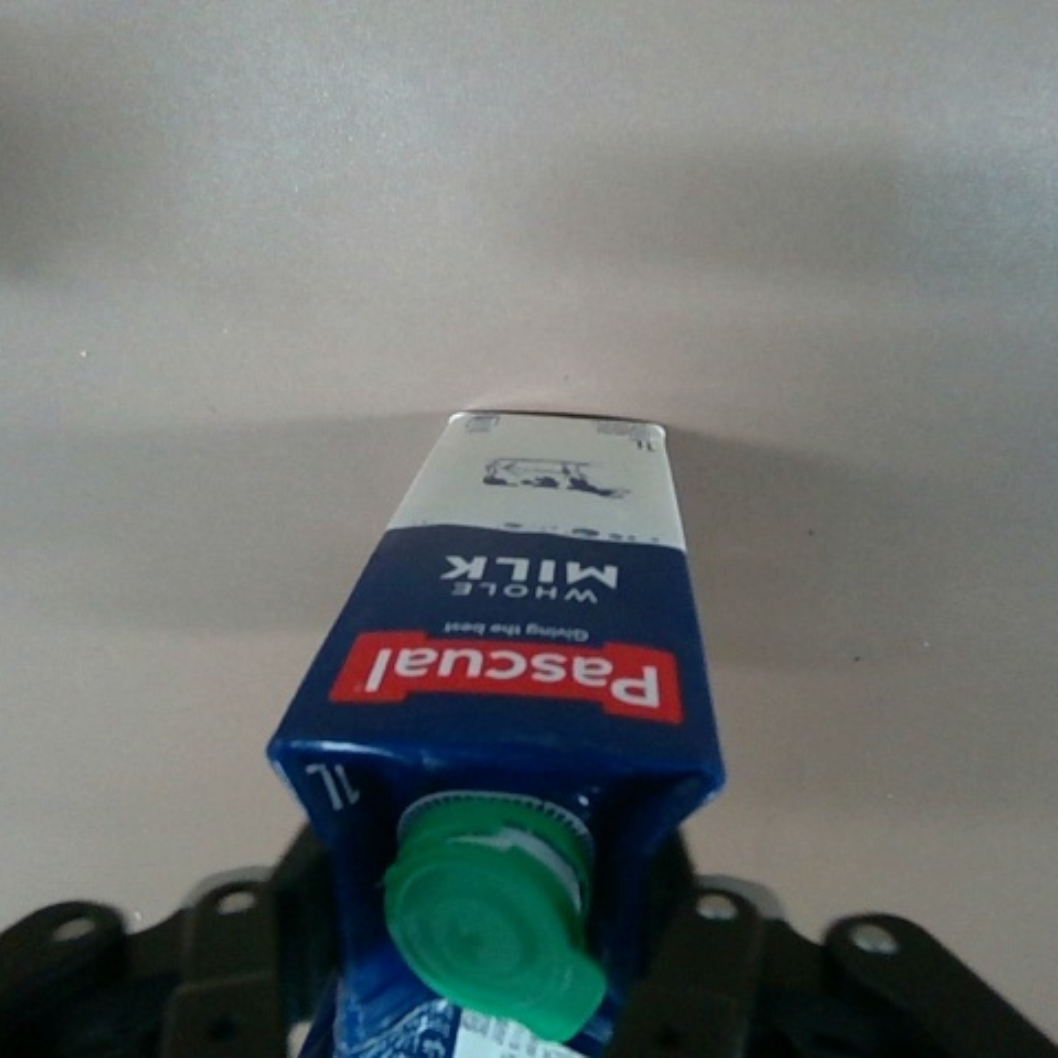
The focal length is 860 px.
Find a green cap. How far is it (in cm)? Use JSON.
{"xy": [488, 880], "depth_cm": 11.4}
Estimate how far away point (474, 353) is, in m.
0.285
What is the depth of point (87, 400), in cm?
29.5
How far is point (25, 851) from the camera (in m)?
0.377
